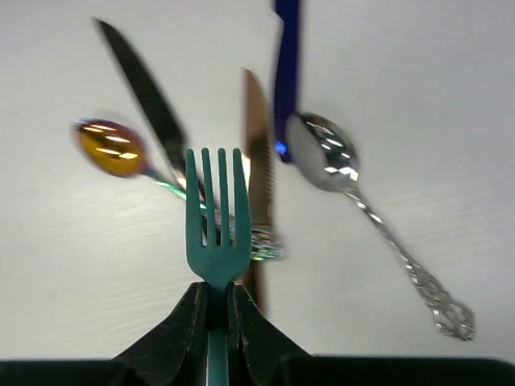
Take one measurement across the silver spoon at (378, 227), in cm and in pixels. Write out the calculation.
Real size ≈ 17.6 cm
Edges: (293, 113), (463, 340)
Size in the image = √((463 - 293)² + (340 - 113)²) = 284 px
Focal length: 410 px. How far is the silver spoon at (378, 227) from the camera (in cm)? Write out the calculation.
Distance = focal length × real size / size in the image = 410 × 17.6 / 284 = 25.4 cm
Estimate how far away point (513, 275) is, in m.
0.24
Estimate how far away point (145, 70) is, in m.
0.31
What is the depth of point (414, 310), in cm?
25.1
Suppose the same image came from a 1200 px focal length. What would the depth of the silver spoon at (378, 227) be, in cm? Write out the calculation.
Distance = focal length × real size / size in the image = 1200 × 17.6 / 284 = 74.4 cm
